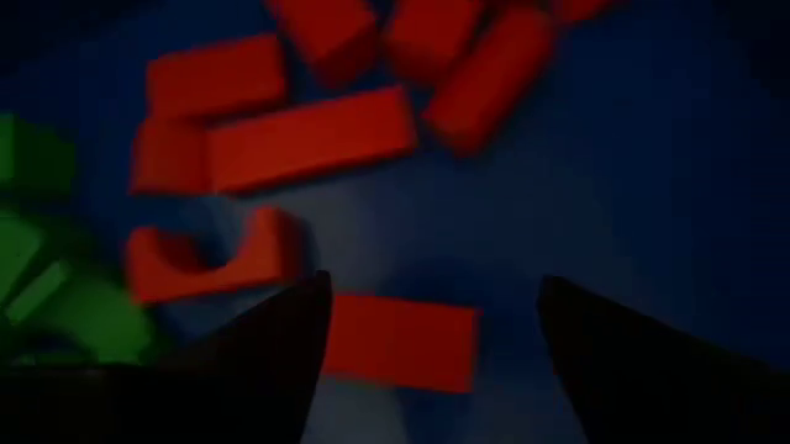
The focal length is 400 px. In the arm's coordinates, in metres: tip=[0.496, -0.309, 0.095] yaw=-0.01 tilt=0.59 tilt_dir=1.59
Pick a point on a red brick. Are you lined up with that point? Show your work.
Red brick: pixel (398, 342)
Where the gripper would land: (422, 297)
Offset right in the picture ~ -0.009 m
Offset up in the picture ~ -0.016 m
Picture right, in the arm's axes = (cos(yaw), sin(yaw)) = (cos(-0.01), sin(-0.01)) = (1.000, -0.010)
Picture up, in the arm's axes = (-sin(yaw), cos(yaw)) = (0.010, 1.000)
Move = offset right * picture right + offset up * picture up = -0.009 * (1.000, -0.010) + (-0.016) * (0.010, 1.000) = (-0.009, -0.016) m
Target = tip + move = (0.496, -0.309) + (-0.009, -0.016) = (0.487, -0.325) m
Distance to move = sqrt((-0.009)**2 + (-0.016)**2) = 0.018 m
Lined up (within 0.02 m)? 0.018 < 0.02, so yes
